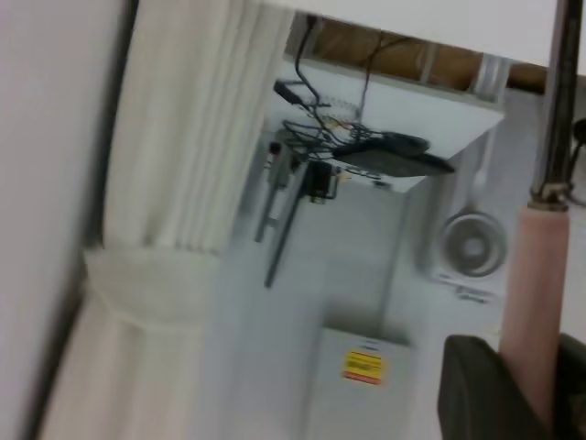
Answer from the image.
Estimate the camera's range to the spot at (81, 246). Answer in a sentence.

As far as I can tell, the spot at (81, 246) is 67.6 cm from the camera.

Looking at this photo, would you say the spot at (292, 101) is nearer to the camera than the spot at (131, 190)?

no

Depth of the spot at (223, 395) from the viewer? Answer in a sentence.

Looking through the camera, the spot at (223, 395) is about 240.3 cm away.

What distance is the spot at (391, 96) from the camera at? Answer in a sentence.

Measured from the camera, the spot at (391, 96) is 110.4 cm away.

